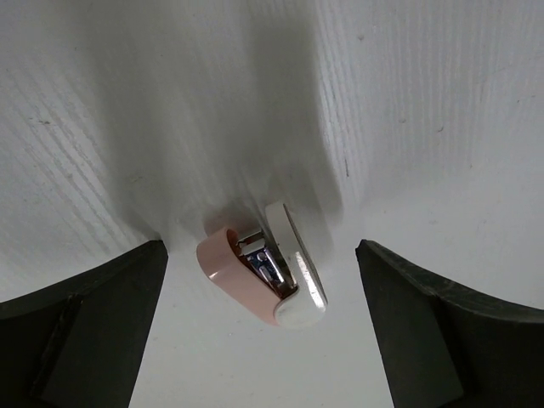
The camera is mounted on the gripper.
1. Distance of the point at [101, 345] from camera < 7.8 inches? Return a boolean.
True
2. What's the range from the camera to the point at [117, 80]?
4.1 inches
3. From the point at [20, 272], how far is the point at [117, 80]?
3.8 inches
